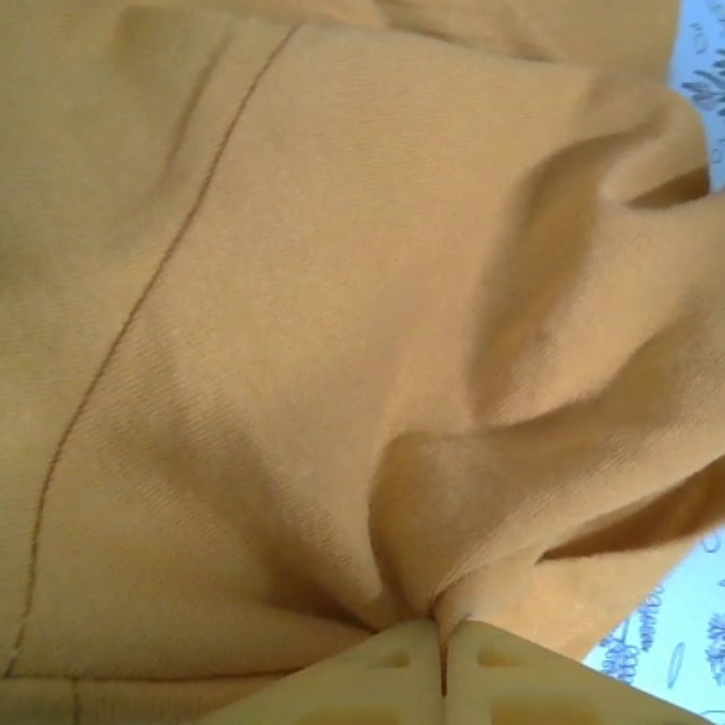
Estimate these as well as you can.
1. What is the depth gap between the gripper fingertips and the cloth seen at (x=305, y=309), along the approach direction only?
2.2 cm.
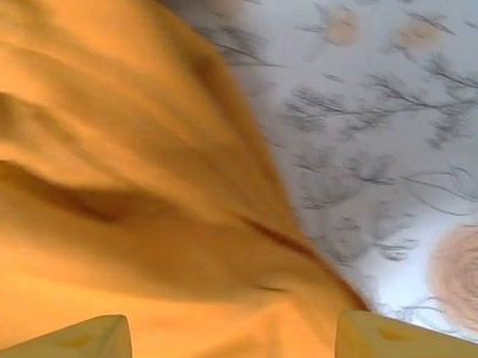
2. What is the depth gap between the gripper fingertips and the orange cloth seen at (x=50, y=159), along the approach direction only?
6.7 cm.
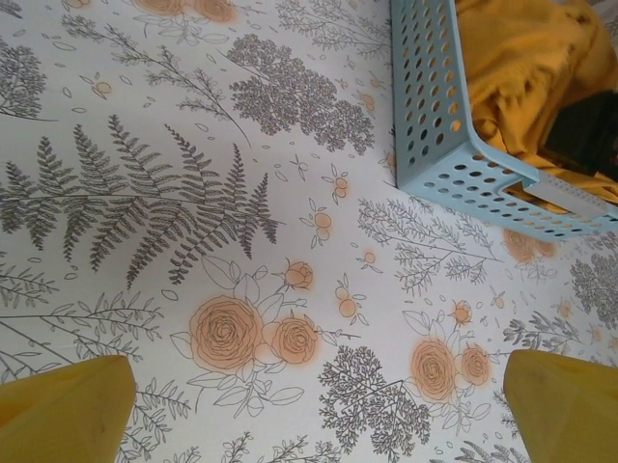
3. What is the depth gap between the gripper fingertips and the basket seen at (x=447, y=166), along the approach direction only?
18.5 cm.
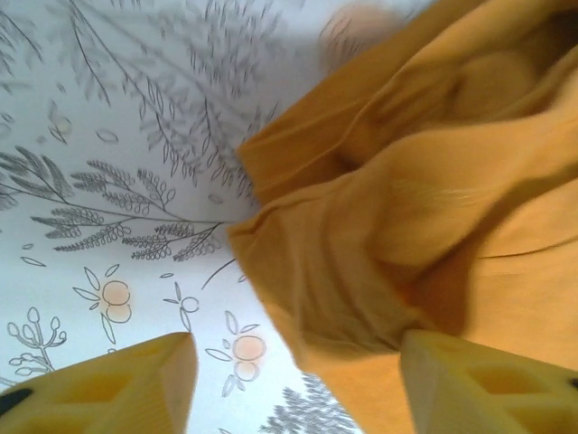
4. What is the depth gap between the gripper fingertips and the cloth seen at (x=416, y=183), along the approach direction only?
1.5 cm.
